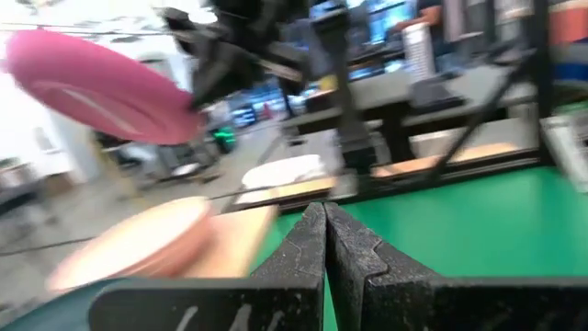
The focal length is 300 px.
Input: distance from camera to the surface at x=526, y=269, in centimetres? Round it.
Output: 39 cm from the camera.
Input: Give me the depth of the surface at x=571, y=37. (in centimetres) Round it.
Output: It's roughly 215 cm from the lens.
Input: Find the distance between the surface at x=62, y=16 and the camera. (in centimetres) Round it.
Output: Depth: 380 cm.
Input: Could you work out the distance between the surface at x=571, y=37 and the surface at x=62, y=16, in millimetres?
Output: Best guess: 5390 mm.
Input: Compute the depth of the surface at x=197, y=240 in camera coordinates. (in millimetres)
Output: The camera is 373 mm from the surface at x=197, y=240.
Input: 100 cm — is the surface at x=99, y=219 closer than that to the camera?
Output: No
